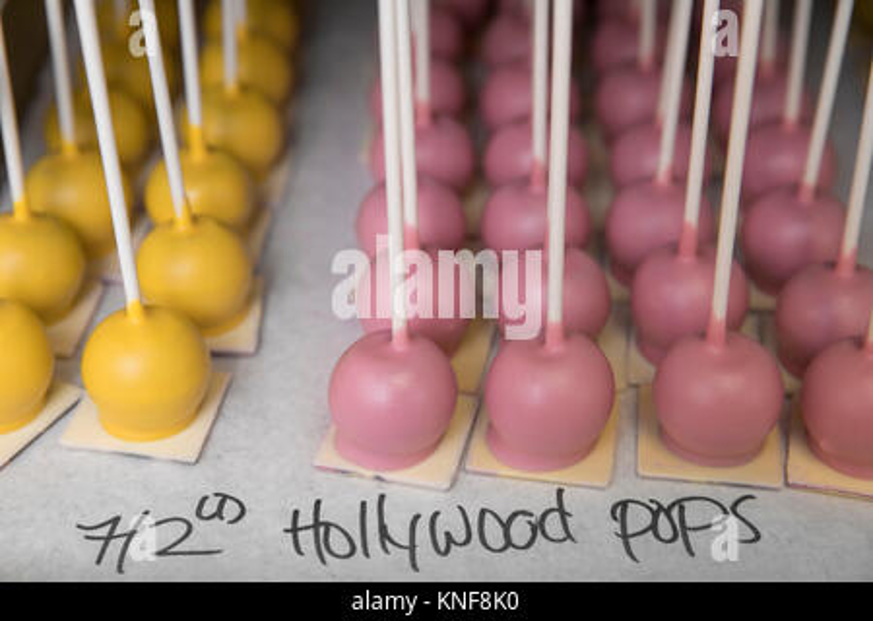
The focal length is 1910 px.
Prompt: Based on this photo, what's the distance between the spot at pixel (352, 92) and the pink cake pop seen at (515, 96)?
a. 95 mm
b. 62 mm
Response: a. 95 mm

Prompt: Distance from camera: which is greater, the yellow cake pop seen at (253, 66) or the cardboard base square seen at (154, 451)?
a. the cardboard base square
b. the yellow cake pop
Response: b. the yellow cake pop

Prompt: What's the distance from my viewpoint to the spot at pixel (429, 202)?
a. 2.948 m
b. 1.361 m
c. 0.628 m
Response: c. 0.628 m

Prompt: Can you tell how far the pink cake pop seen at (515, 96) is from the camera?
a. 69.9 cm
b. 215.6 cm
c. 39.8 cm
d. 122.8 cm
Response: a. 69.9 cm

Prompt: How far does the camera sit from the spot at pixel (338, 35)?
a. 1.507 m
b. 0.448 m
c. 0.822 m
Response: c. 0.822 m

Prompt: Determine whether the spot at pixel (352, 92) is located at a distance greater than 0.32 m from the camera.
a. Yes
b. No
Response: a. Yes

